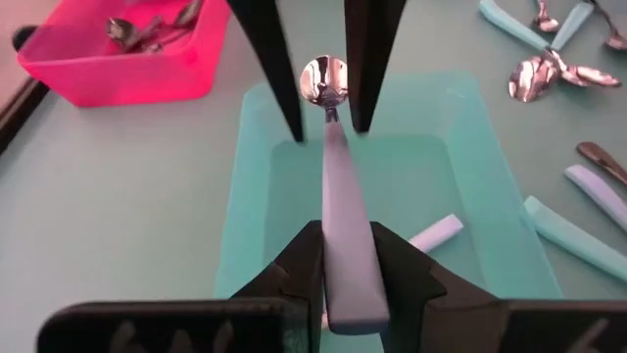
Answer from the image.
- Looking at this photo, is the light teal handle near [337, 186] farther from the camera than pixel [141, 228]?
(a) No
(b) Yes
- (a) No
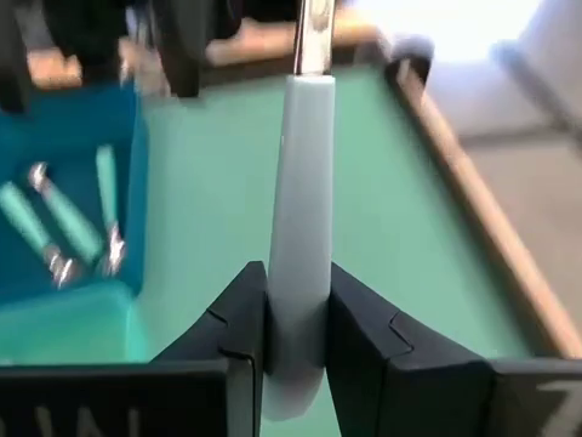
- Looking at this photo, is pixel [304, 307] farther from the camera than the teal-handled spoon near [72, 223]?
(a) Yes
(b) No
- (b) No
